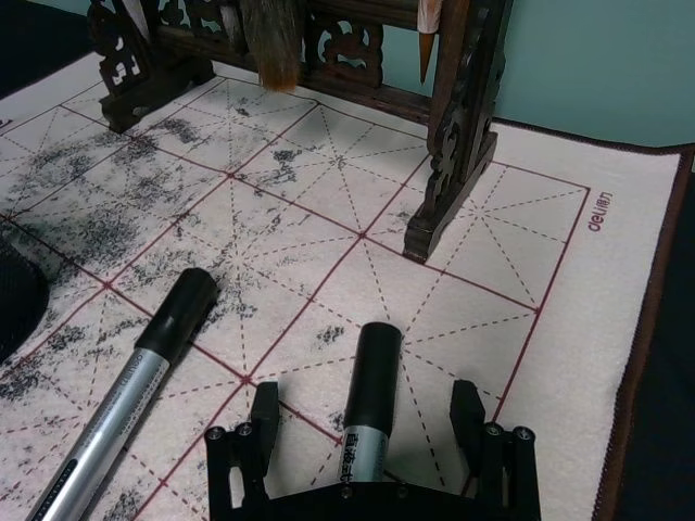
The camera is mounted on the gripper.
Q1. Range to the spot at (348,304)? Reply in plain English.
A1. From the viewpoint of this photo, the spot at (348,304) is 213 millimetres away.

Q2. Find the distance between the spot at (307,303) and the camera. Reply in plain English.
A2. The spot at (307,303) appears at a camera distance of 215 millimetres.

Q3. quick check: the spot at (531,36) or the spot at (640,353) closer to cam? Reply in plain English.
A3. The spot at (531,36) and the spot at (640,353) differ in depth, and the closer of them is the spot at (640,353).

